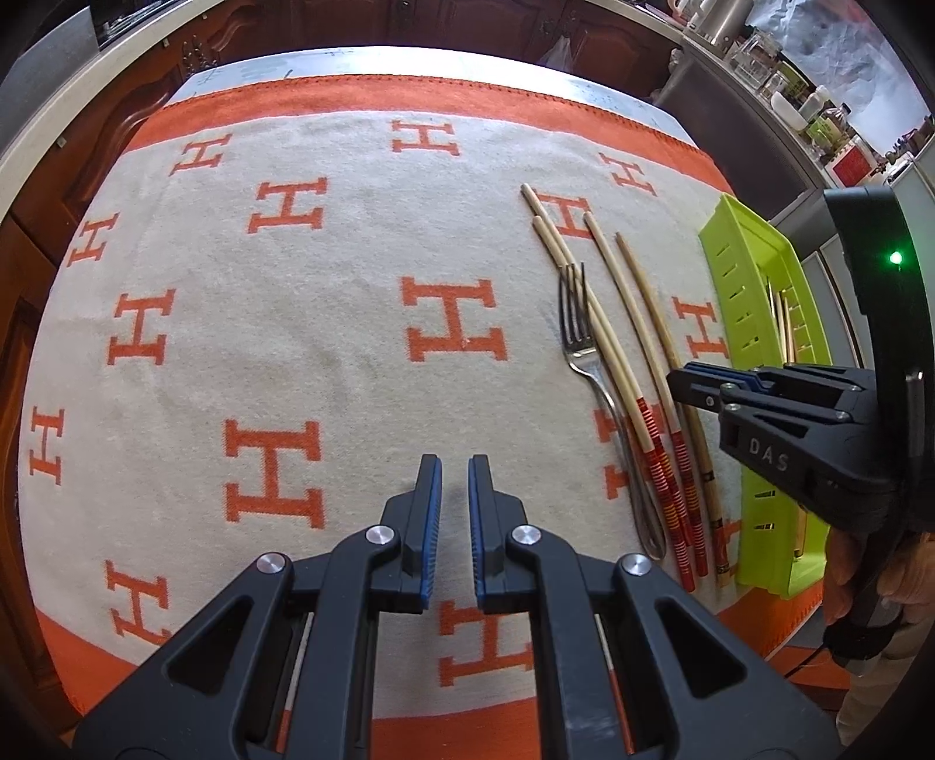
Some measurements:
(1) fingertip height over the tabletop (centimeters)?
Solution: 1.9
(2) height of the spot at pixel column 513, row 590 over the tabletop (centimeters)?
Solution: 7.8
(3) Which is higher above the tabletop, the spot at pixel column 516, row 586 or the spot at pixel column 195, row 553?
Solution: spot at pixel column 516, row 586
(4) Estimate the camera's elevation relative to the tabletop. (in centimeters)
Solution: 15.1
